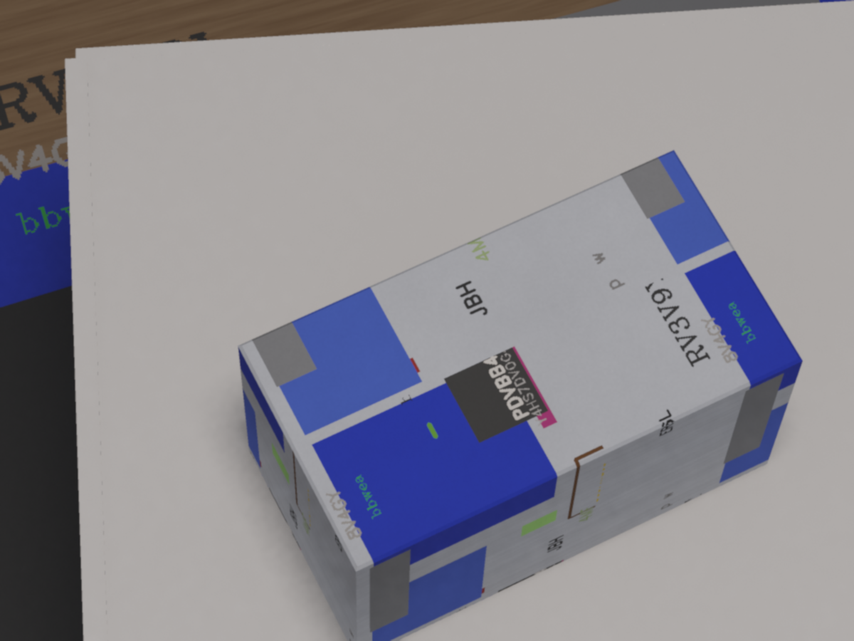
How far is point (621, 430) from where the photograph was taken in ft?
2.250

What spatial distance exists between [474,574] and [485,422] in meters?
0.051

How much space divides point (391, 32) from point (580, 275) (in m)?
0.140

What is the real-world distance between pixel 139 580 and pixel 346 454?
0.090 meters

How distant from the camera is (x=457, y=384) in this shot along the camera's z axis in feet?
2.265

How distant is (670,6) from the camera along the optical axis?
40.14 inches

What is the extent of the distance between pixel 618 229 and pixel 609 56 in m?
0.115

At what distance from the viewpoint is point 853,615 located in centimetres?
74.1

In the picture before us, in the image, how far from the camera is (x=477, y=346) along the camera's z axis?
0.695 metres

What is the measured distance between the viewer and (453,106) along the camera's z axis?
803 millimetres

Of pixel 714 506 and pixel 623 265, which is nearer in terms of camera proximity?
pixel 623 265

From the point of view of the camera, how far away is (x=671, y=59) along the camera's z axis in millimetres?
811

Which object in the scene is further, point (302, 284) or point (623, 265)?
point (302, 284)

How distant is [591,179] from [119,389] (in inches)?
5.75

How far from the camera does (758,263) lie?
784 millimetres

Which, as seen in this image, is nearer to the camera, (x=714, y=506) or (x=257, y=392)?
(x=257, y=392)

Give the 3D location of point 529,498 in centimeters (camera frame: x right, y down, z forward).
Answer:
(2.5, 4.3, 68.5)

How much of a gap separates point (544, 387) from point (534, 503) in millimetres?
29

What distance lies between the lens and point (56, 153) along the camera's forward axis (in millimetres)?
990

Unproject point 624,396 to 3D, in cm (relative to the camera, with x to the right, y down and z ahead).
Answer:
(4.9, 1.9, 69.0)

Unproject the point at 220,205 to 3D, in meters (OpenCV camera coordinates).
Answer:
(-0.058, -0.032, 0.788)
